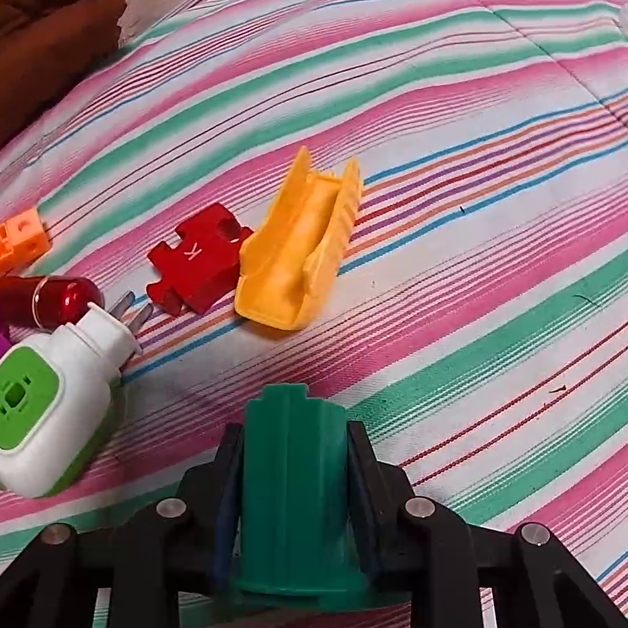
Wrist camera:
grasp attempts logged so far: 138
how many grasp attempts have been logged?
138 grasp attempts have been logged so far.
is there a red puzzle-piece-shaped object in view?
yes, there is
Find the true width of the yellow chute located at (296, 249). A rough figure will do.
32 mm
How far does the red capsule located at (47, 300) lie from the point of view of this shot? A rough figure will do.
144 mm
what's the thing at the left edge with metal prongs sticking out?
a white and green plug-in device
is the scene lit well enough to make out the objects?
Yes, it's bright enough to see the objects clearly.
